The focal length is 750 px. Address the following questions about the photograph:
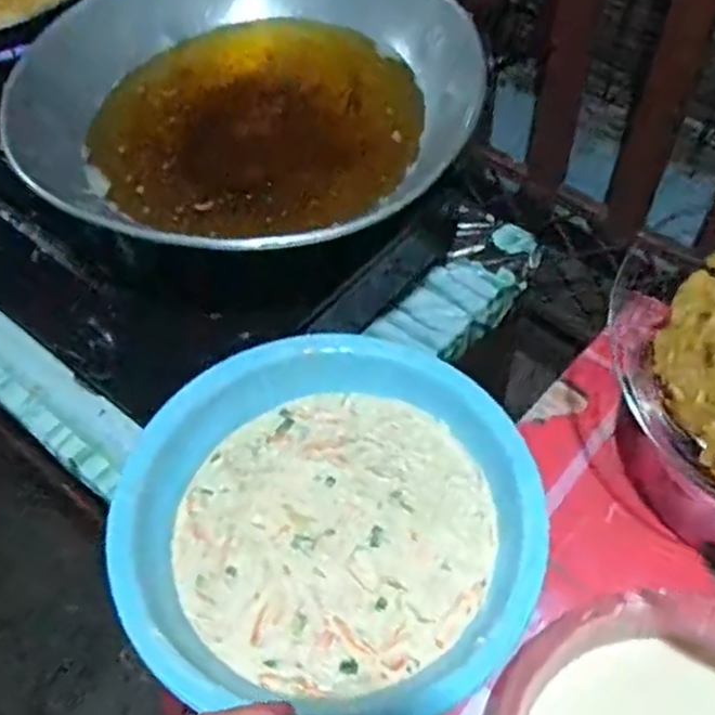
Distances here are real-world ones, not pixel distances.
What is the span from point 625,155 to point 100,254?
0.958 meters

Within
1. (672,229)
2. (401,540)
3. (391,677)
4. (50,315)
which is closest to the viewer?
(391,677)

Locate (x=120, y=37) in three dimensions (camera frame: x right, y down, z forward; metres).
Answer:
(-0.210, -0.284, 0.673)

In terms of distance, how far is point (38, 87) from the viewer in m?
0.623

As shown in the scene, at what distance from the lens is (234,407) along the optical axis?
57.2cm

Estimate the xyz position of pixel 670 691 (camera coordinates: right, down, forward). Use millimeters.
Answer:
(210, 225, 499)

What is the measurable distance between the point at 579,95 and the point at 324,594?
1.044m

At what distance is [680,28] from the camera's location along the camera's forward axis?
1146 millimetres

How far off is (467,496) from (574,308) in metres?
0.908

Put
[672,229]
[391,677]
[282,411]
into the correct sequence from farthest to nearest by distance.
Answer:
[672,229], [282,411], [391,677]

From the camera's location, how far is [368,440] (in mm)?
576

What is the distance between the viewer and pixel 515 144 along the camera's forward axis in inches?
52.56

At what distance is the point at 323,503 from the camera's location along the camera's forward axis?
1.792ft

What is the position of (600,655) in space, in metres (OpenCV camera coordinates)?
(0.166, 0.204, 0.507)

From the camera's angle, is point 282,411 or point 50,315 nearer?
point 282,411

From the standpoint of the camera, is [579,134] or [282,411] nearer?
[282,411]

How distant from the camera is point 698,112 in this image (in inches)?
46.54

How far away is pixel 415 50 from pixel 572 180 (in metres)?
0.739

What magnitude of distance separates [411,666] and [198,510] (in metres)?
0.190

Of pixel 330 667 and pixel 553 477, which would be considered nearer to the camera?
pixel 330 667

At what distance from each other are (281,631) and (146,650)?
0.095 meters

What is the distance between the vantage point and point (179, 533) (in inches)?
21.43

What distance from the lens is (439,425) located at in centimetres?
58.1
